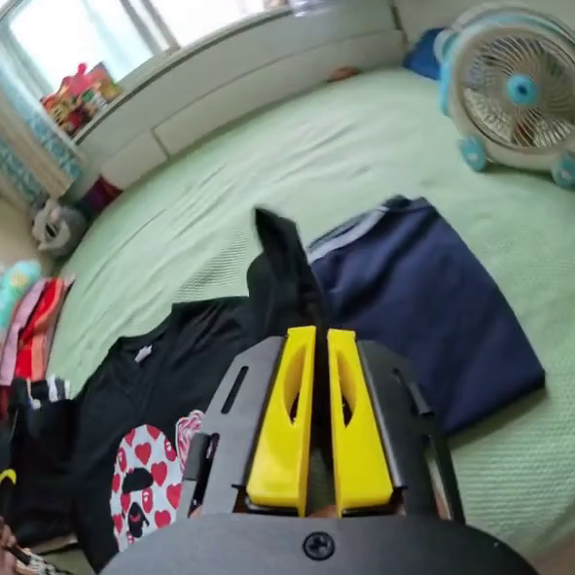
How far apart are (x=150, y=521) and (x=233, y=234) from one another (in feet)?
1.738

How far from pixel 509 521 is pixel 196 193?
1.014m

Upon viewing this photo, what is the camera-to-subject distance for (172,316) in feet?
1.591

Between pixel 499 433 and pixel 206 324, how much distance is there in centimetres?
42.7

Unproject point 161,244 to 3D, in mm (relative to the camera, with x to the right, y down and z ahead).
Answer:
(-342, -125, 718)

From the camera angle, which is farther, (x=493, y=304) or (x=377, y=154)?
(x=377, y=154)

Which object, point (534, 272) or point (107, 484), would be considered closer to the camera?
point (534, 272)

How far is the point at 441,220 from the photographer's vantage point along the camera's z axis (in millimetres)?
324

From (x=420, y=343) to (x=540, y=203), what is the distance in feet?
1.057

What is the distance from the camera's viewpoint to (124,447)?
388mm

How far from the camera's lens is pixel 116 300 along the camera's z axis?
2.174 ft

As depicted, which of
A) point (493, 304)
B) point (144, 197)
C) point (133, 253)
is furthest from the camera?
point (144, 197)

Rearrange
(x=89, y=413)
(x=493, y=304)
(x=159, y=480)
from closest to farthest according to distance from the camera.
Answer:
(x=493, y=304) < (x=159, y=480) < (x=89, y=413)

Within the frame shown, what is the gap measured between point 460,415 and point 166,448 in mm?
400

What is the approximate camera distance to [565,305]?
0.696 ft

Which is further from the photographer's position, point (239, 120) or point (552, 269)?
point (239, 120)

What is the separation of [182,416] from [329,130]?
0.778 meters

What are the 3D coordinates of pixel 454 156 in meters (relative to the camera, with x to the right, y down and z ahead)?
(0.311, -0.274, 0.447)

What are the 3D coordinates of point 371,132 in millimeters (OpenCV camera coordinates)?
(193, -398, 623)

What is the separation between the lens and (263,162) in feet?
2.488

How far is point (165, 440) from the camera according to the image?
0.356 meters

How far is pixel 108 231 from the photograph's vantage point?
3.748 ft

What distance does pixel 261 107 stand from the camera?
1.259 meters
